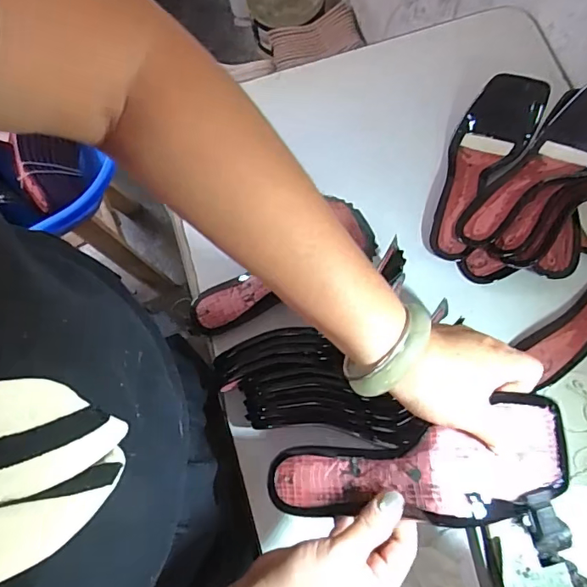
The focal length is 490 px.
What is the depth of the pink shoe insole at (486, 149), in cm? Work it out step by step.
Endpoints: (534, 78), (432, 253)
Actual size: about 23.4 cm
Apparent size = sqrt((534 - 432)^2 + (253 - 78)^2) = 203 px
Distance = focal length * actual size / apparent size = 490 * 23.4 / 203 = 56.5 cm
